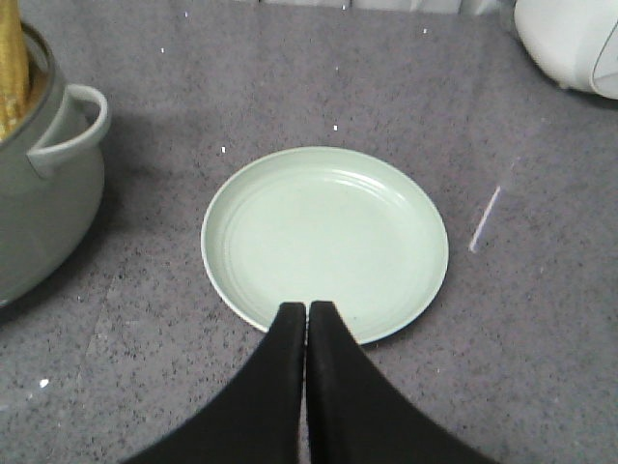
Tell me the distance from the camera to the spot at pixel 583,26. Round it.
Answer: Estimated at 19 inches.
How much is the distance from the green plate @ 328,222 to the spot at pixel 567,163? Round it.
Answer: About 10 inches, straight-line.
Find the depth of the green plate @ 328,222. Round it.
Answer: That's 16 inches.
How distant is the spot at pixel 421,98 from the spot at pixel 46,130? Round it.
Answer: 15 inches or so.
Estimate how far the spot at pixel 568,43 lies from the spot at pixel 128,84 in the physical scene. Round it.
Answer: About 19 inches, straight-line.
